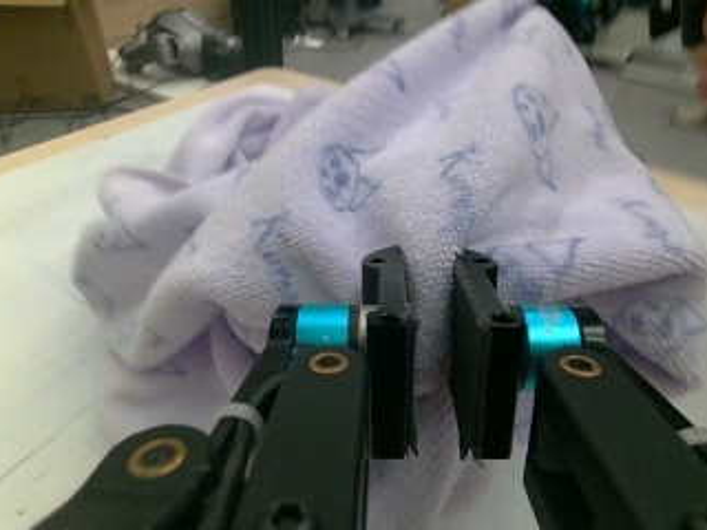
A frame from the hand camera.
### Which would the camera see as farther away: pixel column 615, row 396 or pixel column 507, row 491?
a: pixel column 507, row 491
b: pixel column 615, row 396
a

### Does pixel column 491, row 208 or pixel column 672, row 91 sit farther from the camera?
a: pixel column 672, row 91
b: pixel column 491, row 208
a

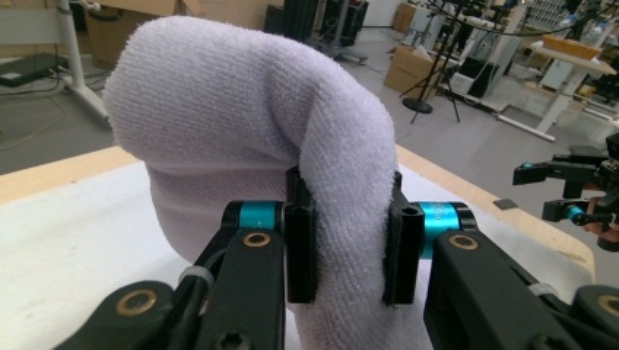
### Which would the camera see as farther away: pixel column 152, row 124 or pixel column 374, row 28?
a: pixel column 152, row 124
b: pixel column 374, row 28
b

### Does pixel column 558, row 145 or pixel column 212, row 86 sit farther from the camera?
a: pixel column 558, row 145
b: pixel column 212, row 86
a

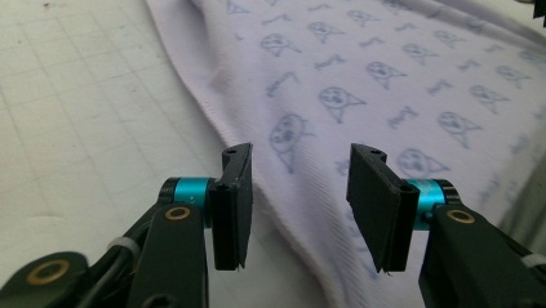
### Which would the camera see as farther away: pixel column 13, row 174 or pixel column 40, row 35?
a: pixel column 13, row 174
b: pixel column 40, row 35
b

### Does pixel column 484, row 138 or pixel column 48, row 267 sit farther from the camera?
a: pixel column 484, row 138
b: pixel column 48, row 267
a

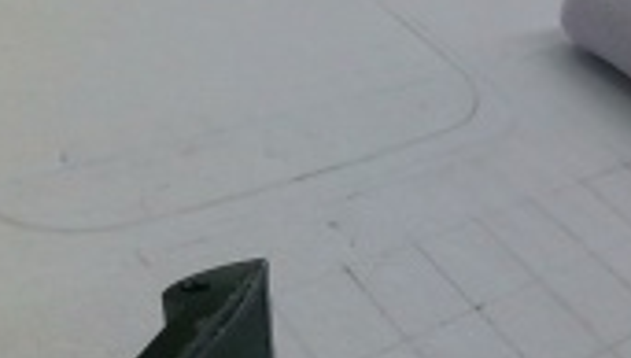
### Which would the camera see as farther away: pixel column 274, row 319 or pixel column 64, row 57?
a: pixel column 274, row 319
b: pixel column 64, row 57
b

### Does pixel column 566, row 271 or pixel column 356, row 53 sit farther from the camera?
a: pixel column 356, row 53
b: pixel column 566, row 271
a

